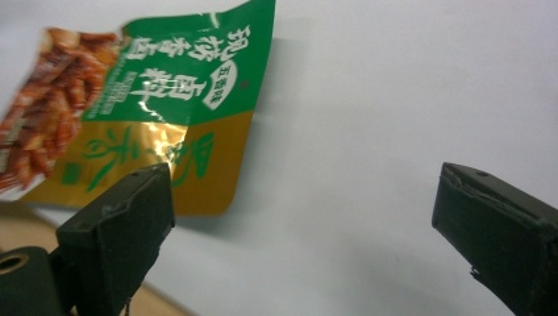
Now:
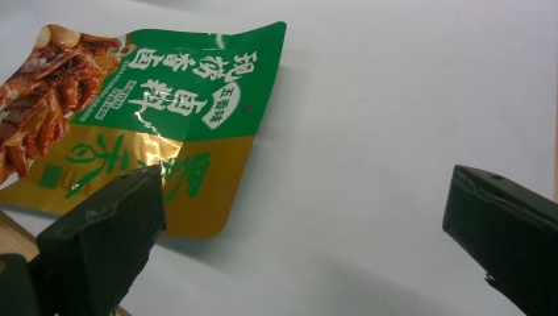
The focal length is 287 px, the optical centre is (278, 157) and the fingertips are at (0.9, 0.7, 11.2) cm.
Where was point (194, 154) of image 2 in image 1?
[198, 136]
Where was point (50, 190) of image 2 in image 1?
[72, 186]
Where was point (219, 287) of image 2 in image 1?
[232, 259]
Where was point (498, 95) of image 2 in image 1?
[507, 38]
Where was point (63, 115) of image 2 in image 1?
[73, 114]
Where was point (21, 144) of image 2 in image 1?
[42, 146]
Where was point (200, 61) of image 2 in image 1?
[195, 43]
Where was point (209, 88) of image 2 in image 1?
[207, 70]
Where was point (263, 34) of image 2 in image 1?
[255, 7]
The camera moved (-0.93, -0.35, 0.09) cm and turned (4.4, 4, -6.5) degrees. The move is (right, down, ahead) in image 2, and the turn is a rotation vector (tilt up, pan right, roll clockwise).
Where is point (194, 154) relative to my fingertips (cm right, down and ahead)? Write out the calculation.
In image 1: (198, 136)
Lens distortion: small
Corrected for the turn = (198, 136) rotated by (-4.4, -4, 6.5) degrees = (178, 148)
Disparity in x = 178 − 194 = -16 px
Pixels from centre = 178 − 278 = -100 px
Depth = (focal length × move right − pixels from centre × move ahead) / disparity = (287 × (-0.93) − (-100) × 0.09) / (-16) = (-266.91 − (-9)) / (-16) = -257.91 / (-16) = 16.1 cm
Right of the camera = (x − centre x) × depth / focal length = (194 − 278) × 16.1 / 287 = -4.7 cm
Down from the camera = (y − centre y) × depth / focal length = (154 − 157) × 16.1 / 287 = -0.2 cm
From the fingertips = (right, down, depth) − fingertips = (-4.7, -0.2, 16.1) − (0.9, 0.7, 11.2) = (-5.6, -0.9, 4.9) cm
Between the fingers? no
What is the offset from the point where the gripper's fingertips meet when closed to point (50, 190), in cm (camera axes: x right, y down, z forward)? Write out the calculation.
In image 1: (72, 186)
Lens distortion: small
Corrected for the turn = (72, 186) rotated by (-4.4, -4, 6.5) degrees = (35, 184)
Disparity in x = 35 − 50 = -15 px
Pixels from centre = 35 − 278 = -243 px
Depth = (focal length × move right − pixels from centre × move ahead) / disparity = (287 × (-0.93) − (-243) × 0.09) / (-15) = (-266.91 − (-21.87)) / (-15) = -245.04 / (-15) = 16.3 cm
Right of the camera ≈ -13.1 cm
Down from the camera ≈ 1.9 cm
From the fingertips = (right, down, depth) − fingertips = (-13.1, 1.9, 16.3) − (0.9, 0.7, 11.2) = (-14.0, 1.2, 5.1) cm
Between the fingers? no
